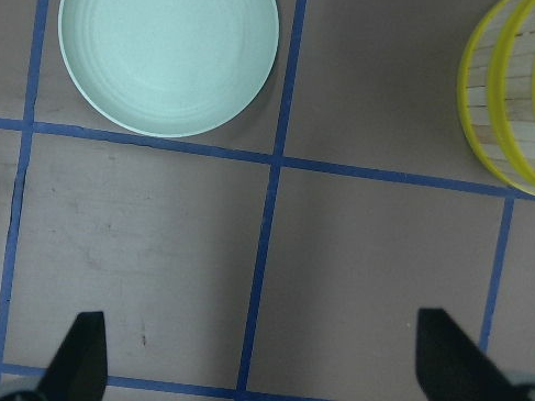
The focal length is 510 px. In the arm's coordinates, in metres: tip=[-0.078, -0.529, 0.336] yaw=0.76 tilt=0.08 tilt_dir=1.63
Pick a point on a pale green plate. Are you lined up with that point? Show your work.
Pale green plate: pixel (169, 19)
Where the gripper would land: (214, 181)
Gap right in the image: about -0.040 m
Gap up in the image: about 0.157 m
Image right, in the arm's axes = (cos(yaw), sin(yaw)) = (cos(0.76), sin(0.76)) = (0.725, 0.689)
Image up, in the arm's axes = (-sin(yaw), cos(yaw)) = (-0.689, 0.725)
Move = gap right * image right + gap up * image up = -0.040 * (0.725, 0.689) + 0.157 * (-0.689, 0.725) = (-0.137, 0.086) m
Goal = tip + move = (-0.078, -0.529) + (-0.137, 0.086) = (-0.215, -0.443) m
Distance to move = sqrt((-0.137)^2 + 0.086^2) = 0.162 m
Lined up (within 0.02 m)? 0.162 >= 0.02, so no
